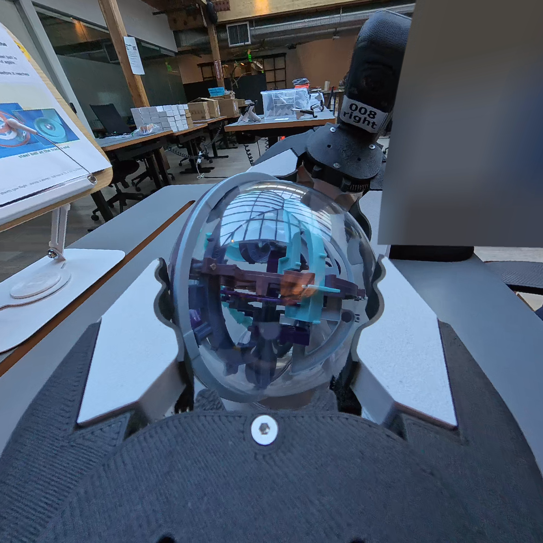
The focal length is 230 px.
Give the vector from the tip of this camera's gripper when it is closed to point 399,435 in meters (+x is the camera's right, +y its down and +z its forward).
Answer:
(0.032, 0.054, -0.098)

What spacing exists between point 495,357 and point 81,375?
0.32m

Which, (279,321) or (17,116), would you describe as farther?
(17,116)

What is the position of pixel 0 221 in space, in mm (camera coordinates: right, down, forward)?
(-288, -53, 243)

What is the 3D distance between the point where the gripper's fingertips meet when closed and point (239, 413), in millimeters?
111

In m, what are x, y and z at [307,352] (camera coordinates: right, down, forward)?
(0.020, 0.045, 0.127)

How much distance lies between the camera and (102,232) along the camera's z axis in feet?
1.71

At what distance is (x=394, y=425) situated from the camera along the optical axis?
0.06 meters

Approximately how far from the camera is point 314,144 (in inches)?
8.31

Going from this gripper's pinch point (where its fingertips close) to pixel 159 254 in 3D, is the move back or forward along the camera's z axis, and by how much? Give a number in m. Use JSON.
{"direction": "forward", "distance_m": 0.271}

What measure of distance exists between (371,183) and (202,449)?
0.739 ft

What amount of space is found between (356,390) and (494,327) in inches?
11.22

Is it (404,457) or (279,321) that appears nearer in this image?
(404,457)

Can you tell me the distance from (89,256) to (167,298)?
1.451 feet

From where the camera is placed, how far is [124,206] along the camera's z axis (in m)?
2.68

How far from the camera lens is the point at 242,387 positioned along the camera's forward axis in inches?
4.87

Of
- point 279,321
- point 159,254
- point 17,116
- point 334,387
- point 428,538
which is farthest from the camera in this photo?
point 159,254

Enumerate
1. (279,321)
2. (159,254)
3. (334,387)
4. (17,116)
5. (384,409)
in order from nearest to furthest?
(384,409) < (279,321) < (334,387) < (17,116) < (159,254)

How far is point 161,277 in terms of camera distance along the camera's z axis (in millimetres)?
112

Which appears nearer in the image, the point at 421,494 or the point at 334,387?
the point at 421,494

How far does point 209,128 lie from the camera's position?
12.778ft

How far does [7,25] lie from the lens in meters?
3.16

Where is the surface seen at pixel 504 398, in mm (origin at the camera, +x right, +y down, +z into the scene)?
(199, 109, 194)

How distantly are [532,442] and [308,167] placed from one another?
0.28m

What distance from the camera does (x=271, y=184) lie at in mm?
141

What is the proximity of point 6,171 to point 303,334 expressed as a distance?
38.1 cm

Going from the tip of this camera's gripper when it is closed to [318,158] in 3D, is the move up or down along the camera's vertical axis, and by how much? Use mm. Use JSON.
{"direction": "up", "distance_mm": 88}
